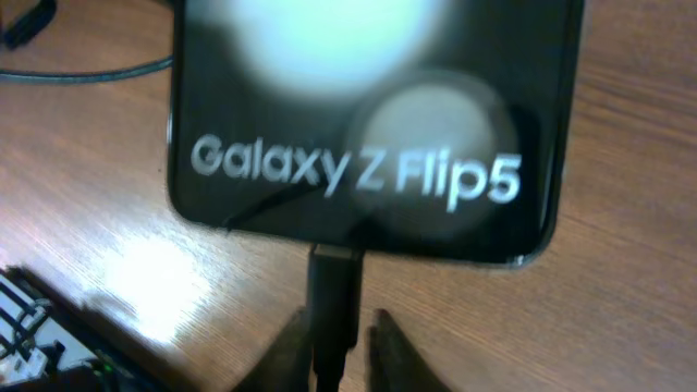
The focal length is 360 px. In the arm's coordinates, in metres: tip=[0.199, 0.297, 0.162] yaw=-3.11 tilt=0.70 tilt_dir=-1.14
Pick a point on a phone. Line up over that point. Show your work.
Phone: at (368, 124)
Where the gripper would land: (344, 324)
Error right in the picture ~ 0.018 m
Error up in the picture ~ 0.037 m
Picture right, in the arm's axes = (cos(yaw), sin(yaw)) = (cos(-3.11), sin(-3.11)) = (-1.000, -0.032)
Picture up, in the arm's axes = (-sin(yaw), cos(yaw)) = (0.032, -1.000)
Move = error right * picture right + error up * picture up = 0.018 * (-1.000, -0.032) + 0.037 * (0.032, -1.000) = (-0.017, -0.038) m
New position = tip + move = (0.199, 0.297) + (-0.017, -0.038) = (0.182, 0.259) m
Distance to move = sqrt((-0.017)**2 + (-0.038)**2) = 0.042 m
Lined up before moving (within 0.02 m)? 0.042 >= 0.02, so no
